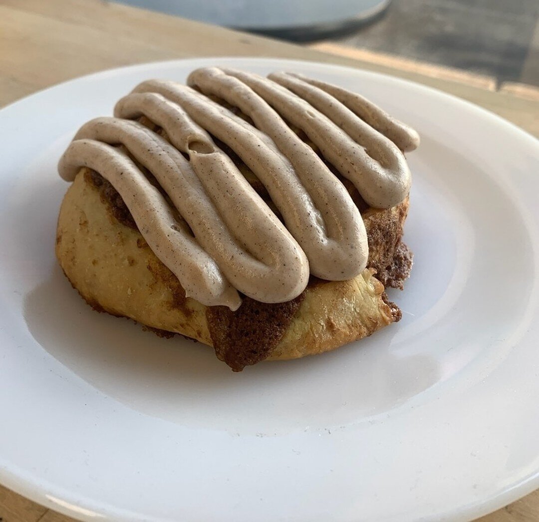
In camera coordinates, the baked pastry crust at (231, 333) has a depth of 11 inches.
